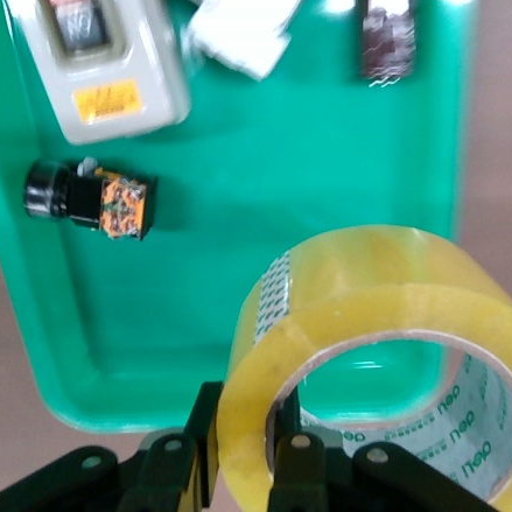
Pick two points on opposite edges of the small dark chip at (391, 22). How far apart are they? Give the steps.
Real span ≈ 2.7 cm
Opposite edges: (360, 23), (414, 22)
Apparent span = √((414 − 360)² + (23 − 22)²) = 54 px
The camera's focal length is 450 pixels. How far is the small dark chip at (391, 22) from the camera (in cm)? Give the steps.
Depth = focal length × real span / apparent span = 450 × 2.7 / 54 = 22.5 cm
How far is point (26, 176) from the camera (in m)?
0.244
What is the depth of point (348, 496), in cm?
10.6
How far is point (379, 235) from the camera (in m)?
0.151
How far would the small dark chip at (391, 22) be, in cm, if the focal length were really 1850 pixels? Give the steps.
Depth = focal length × real span / apparent span = 1850 × 2.7 / 54 = 92.5 cm
